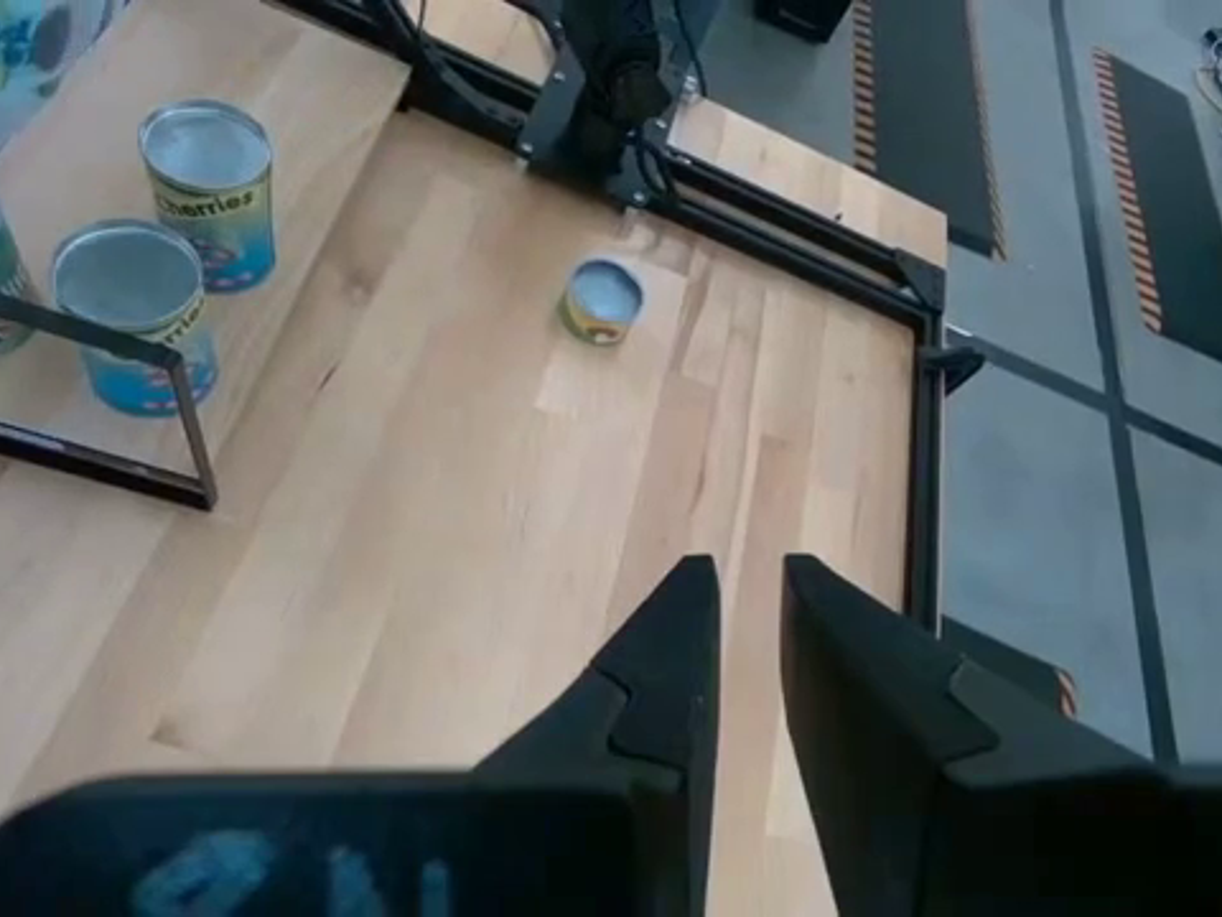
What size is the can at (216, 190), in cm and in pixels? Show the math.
True size ≈ 11.5 cm
Edge pixels: (193, 101), (243, 288)
Size in the image = √((243 − 193)² + (288 − 101)²) = 194 px
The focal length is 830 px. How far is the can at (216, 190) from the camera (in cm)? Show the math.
Depth = focal length × true size / size in the image = 830 × 11.5 / 194 = 49.2 cm
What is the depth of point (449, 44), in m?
0.74
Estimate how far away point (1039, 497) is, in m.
2.04
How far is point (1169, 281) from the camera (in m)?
2.74
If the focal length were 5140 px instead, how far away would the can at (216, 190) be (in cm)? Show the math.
Depth = focal length × true size / size in the image = 5140 × 11.5 / 194 = 304.7 cm
